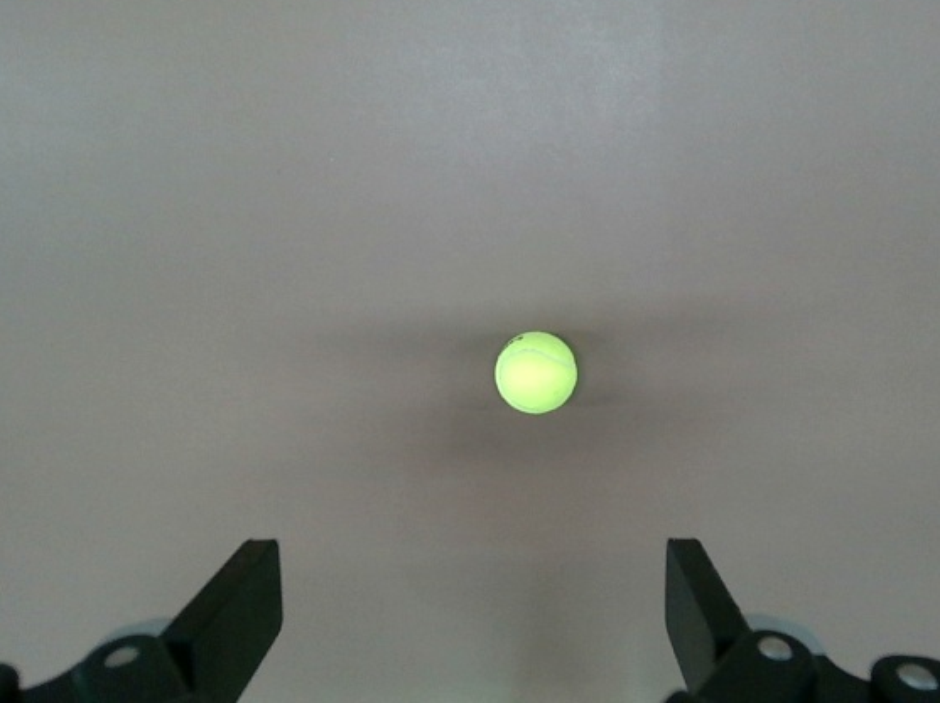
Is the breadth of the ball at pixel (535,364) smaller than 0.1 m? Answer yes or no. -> Yes
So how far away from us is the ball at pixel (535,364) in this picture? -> Maybe 50.3 cm.
